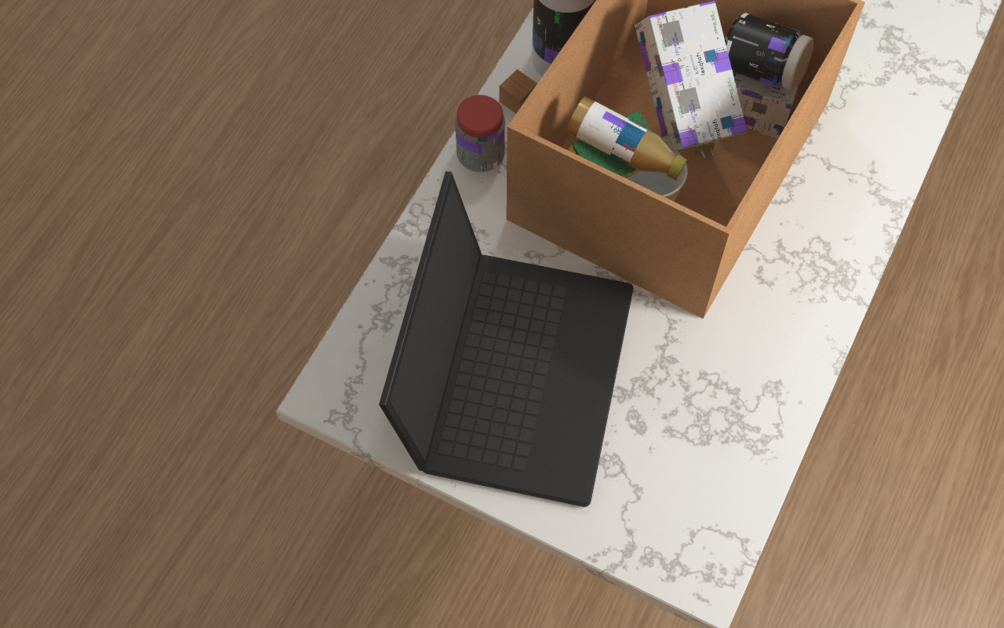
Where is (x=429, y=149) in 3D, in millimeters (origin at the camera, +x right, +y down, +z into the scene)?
(-143, -323, 2609)

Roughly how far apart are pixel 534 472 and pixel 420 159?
110.2 centimetres

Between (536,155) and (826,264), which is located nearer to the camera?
(536,155)

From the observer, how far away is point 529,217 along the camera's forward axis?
1.77 metres

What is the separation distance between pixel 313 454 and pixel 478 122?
2.635 feet

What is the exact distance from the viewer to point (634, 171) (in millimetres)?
1725

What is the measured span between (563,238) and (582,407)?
0.24m

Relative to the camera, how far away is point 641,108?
1894 millimetres

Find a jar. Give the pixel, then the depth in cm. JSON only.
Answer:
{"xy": [480, 133], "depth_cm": 176.4}

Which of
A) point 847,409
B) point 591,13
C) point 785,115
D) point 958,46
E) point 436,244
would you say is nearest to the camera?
point 436,244

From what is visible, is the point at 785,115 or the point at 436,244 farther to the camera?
the point at 785,115

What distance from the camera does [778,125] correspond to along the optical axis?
1.84 meters

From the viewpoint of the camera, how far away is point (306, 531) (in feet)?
7.41

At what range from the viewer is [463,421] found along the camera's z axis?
166.5cm

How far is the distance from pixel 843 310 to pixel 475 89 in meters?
1.14

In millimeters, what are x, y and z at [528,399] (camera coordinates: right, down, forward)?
(33, 109, 1680)

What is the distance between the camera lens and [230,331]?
7.966 ft

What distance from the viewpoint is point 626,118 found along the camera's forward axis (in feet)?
5.55
